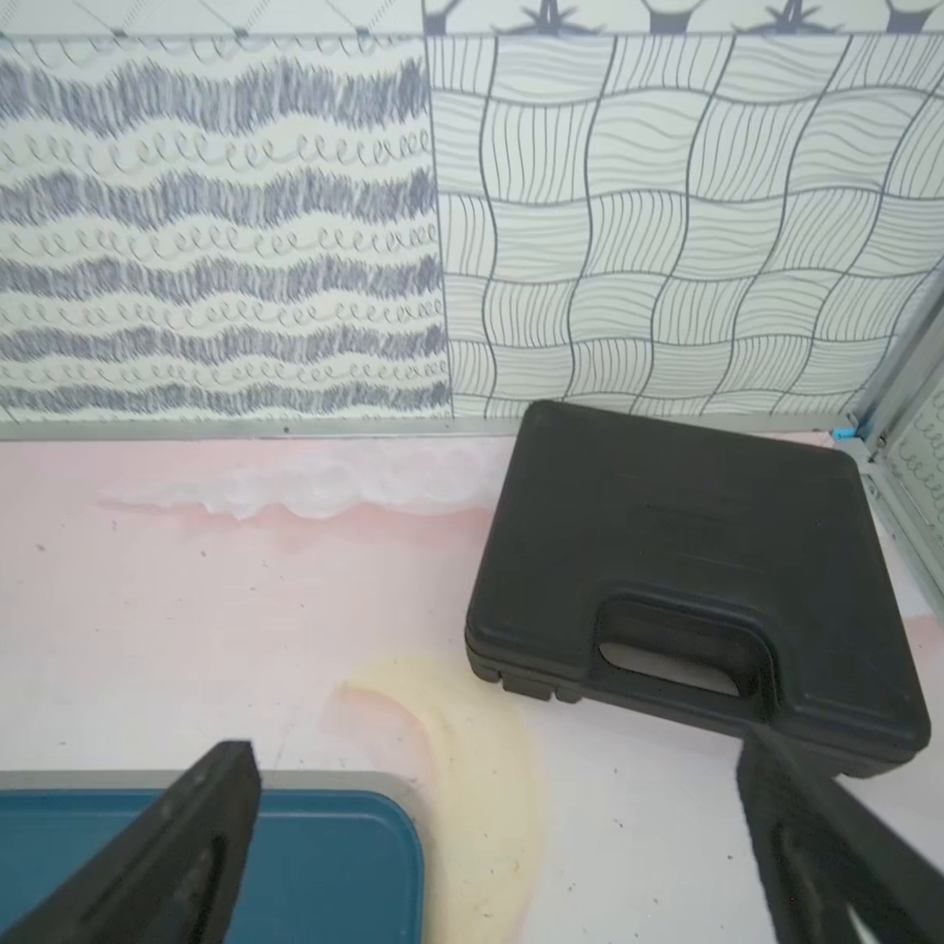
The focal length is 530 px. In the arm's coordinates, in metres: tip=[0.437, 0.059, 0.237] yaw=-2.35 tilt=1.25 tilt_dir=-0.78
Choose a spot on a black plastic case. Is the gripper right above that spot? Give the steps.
Black plastic case: pixel (693, 571)
Going straight down, the gripper lands at: (493, 932)
Gap right in the picture ≈ 0.113 m
Gap up in the picture ≈ 0.145 m
Picture right, in the arm's axes = (cos(yaw), sin(yaw)) = (cos(-2.35), sin(-2.35)) = (-0.703, -0.711)
Picture up, in the arm's axes = (-sin(yaw), cos(yaw)) = (0.711, -0.703)
Move = gap right × picture right + gap up × picture up = 0.113 × (-0.703, -0.711) + 0.145 × (0.711, -0.703) = (0.024, -0.182) m
New position = tip + move = (0.437, 0.059) + (0.024, -0.182) = (0.461, -0.123) m
Distance to move = √(0.024² + (-0.182)²) = 0.184 m
Lined up (within 0.02 m)? 0.184 ≥ 0.02, so no
